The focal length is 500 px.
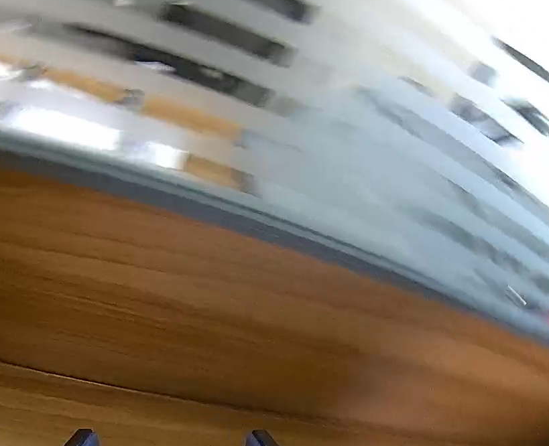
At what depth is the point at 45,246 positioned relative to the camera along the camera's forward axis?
230mm

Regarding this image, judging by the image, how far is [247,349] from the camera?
0.301m

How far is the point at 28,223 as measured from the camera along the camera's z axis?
0.222m

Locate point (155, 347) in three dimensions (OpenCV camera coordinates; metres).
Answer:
(-0.071, 0.074, 0.288)

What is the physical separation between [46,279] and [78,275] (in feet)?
0.058

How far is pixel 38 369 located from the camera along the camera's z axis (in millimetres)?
281

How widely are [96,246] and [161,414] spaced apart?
133 millimetres

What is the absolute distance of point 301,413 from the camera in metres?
0.358

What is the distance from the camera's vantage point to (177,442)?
0.295 m

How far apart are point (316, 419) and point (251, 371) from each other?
89 mm

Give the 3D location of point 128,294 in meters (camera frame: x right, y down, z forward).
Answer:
(-0.078, 0.038, 0.259)

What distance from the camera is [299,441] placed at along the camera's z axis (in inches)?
13.65

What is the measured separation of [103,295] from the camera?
257 millimetres

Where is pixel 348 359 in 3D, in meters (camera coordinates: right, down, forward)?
(0.051, 0.090, 0.327)

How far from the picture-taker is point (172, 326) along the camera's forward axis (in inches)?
10.98
